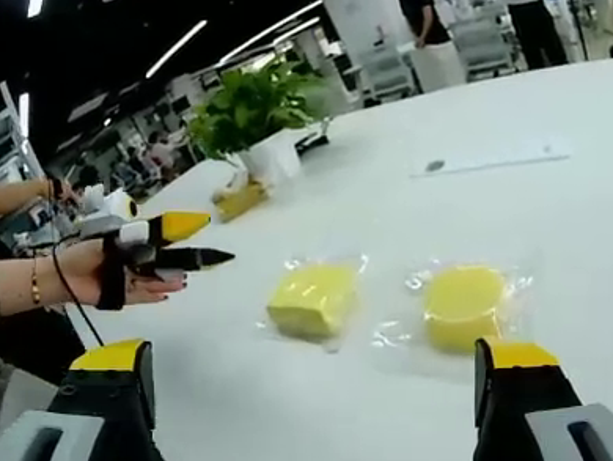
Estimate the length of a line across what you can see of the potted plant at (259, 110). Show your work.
Physical size ≈ 28.1 cm
Edges: (238, 157), (283, 61)
Size in the image = √((283 − 238)² + (157 − 61)²) = 106 px
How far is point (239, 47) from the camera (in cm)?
515.0
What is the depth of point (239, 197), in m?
0.802
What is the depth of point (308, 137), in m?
1.093
